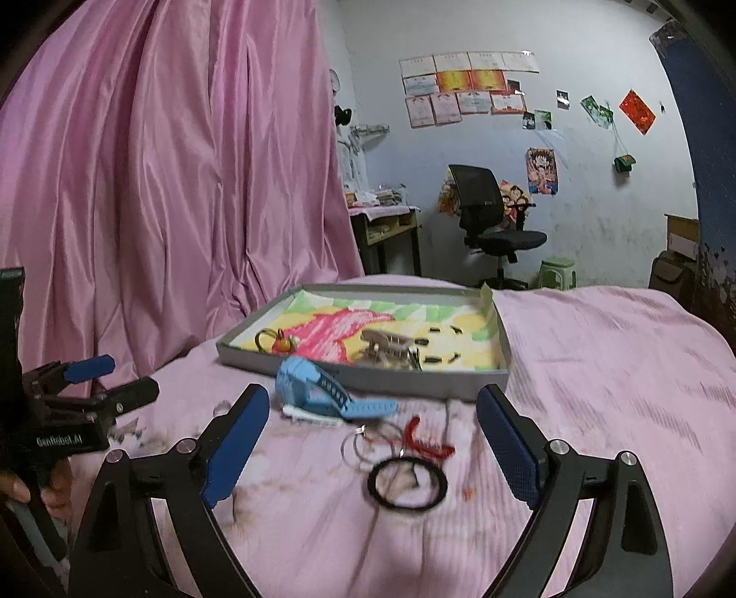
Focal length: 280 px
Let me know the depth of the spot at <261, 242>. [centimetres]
Approx. 97.0 cm

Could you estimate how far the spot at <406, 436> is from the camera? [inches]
Approx. 8.7 in

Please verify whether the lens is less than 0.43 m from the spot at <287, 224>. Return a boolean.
False

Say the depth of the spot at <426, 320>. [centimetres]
Approx. 42.8 cm

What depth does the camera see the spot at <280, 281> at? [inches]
Approx. 36.5 in

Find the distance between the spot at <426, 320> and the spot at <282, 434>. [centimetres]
Approx. 28.0 cm

